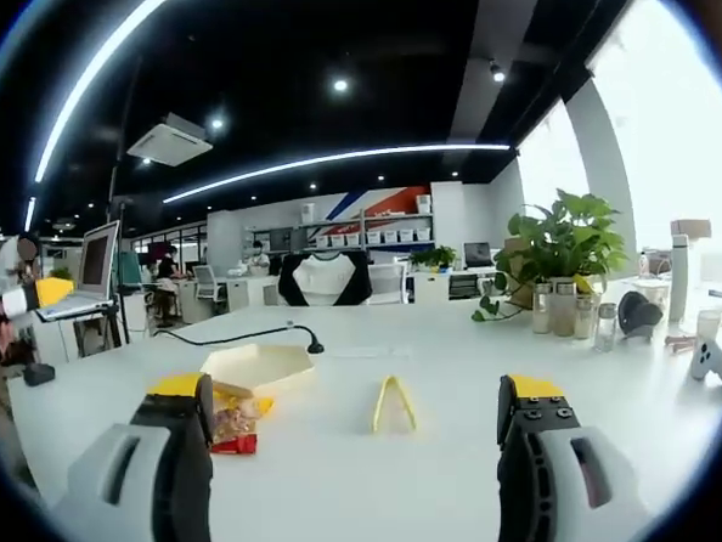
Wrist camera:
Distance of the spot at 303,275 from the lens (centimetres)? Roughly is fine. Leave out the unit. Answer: 127
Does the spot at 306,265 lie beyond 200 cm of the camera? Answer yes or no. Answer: No
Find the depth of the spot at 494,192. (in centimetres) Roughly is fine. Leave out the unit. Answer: 450
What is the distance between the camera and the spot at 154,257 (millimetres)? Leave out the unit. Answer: 3870
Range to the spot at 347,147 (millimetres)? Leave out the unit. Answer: 3787
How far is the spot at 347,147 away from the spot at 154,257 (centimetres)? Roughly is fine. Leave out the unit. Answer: 425
